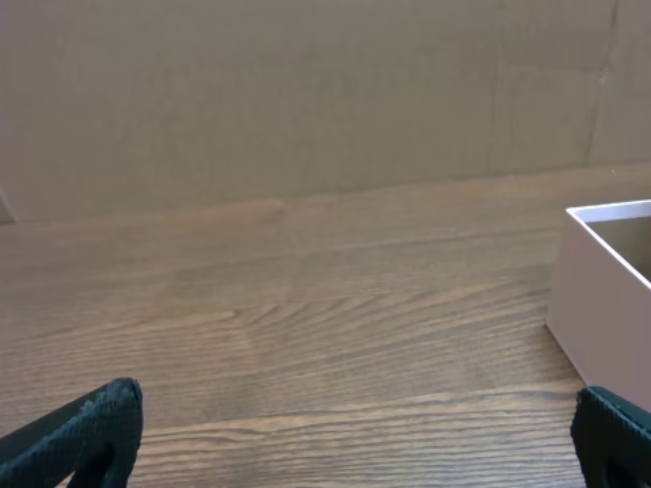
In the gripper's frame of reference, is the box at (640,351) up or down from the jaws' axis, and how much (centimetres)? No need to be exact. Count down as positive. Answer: 8
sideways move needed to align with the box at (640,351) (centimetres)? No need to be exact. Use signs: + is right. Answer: 15
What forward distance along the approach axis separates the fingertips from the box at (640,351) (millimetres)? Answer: 114
